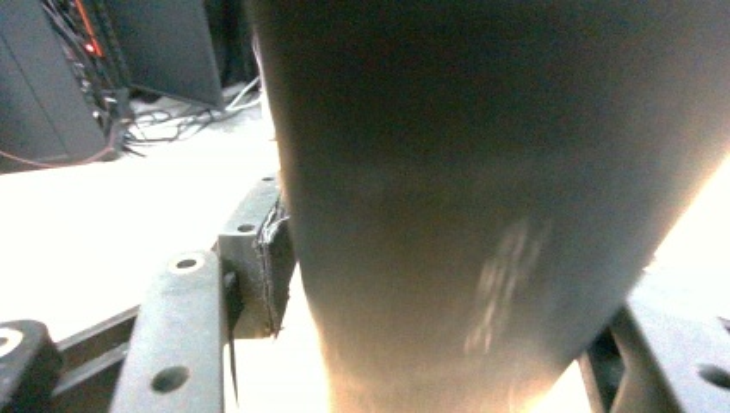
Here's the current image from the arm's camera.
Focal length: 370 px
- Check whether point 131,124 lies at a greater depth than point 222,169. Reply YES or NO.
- YES.
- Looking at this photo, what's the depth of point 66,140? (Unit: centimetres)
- ~117.5 centimeters.
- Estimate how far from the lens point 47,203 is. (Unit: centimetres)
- ~28.5 centimeters.
